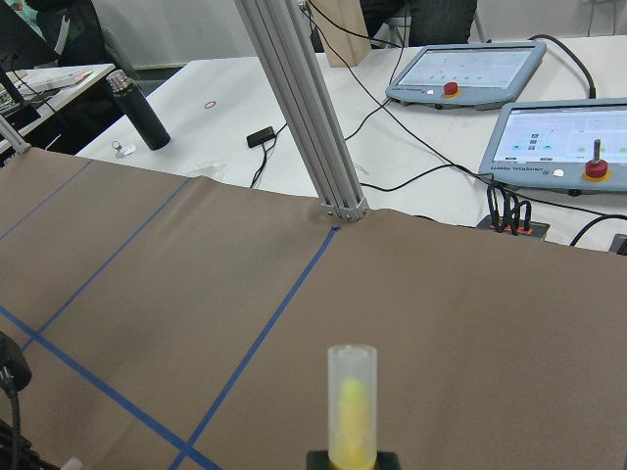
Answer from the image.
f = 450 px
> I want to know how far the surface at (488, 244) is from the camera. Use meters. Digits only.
0.566
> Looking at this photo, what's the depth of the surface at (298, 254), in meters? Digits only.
0.669
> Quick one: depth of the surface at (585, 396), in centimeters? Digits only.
41.5
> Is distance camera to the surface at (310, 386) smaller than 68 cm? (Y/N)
Y
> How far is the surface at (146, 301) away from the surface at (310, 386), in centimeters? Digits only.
33.3
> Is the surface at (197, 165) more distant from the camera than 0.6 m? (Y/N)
Y
